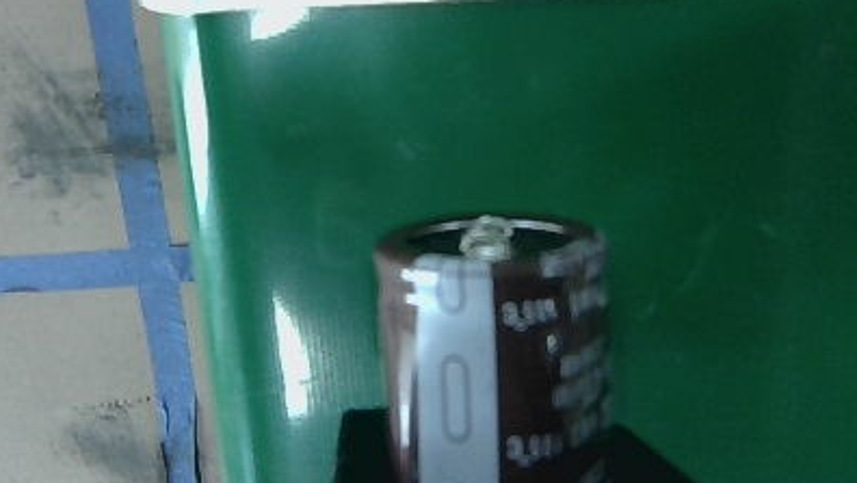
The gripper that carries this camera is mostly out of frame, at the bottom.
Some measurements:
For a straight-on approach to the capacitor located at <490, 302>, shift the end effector 0.3 cm left and 4.0 cm up.
